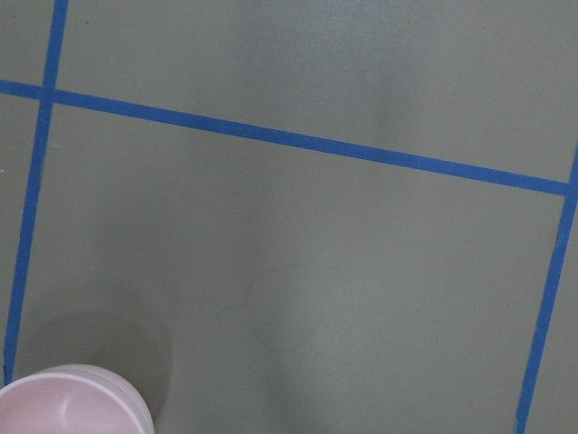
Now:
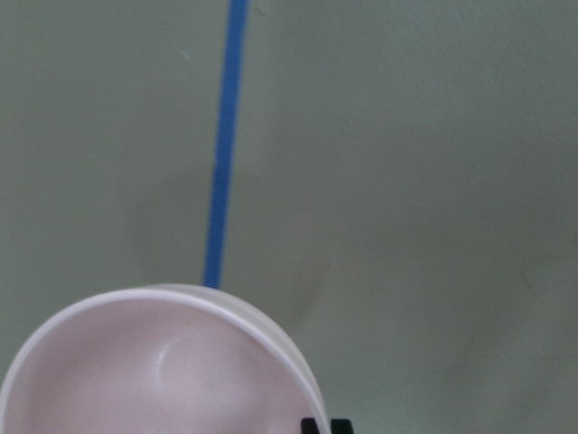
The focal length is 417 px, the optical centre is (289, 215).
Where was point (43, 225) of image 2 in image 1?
out of view
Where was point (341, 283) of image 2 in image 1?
[66, 285]
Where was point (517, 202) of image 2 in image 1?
[186, 235]
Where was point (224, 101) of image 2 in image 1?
out of view
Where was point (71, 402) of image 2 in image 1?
out of view
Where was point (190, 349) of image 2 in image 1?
out of view
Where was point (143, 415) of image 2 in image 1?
out of view
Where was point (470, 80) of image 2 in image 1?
[156, 152]
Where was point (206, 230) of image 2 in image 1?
out of view
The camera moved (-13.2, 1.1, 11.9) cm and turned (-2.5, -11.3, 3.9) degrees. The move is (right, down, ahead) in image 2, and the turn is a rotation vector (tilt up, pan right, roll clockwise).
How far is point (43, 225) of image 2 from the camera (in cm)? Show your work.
Same point in image 1: out of view, so can't triangulate
Depth ≈ 26.1 cm
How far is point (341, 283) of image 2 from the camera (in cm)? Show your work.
Same point in image 1: (66, 285)
Lens distortion: small
Corrected for the turn = (66, 285) rotated by (2.5, 11.3, -3.9) degrees = (168, 273)
Shift in x = 168 - 341 = -173 px
Pixels from centre = 168 - 289 = -121 px
Depth = (focal length × move right - pixels from centre × move ahead) / shift = (417 × (-13.2) - (-121) × 11.9) / (-173) = (-5504.4 - (-1439.9)) / (-173) = -4064.5 / (-173) = 23.5 cm
